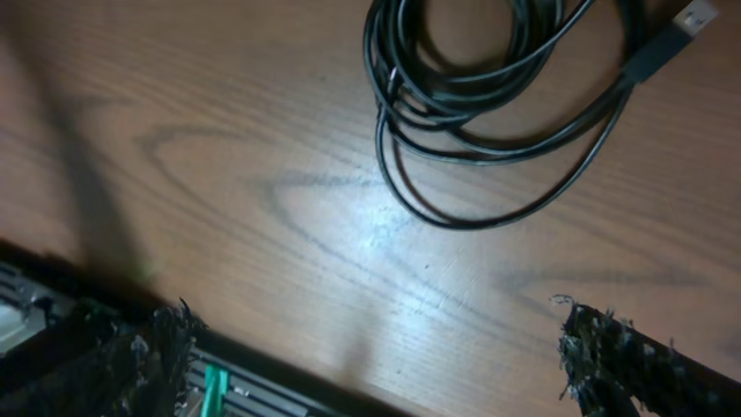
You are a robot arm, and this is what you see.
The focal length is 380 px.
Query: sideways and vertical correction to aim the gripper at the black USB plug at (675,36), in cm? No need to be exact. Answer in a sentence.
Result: The gripper is lined up with the black USB plug at (675,36) once it moves 14 cm to the right and 7 cm up.
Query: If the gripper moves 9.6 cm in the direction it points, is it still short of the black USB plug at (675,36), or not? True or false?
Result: true
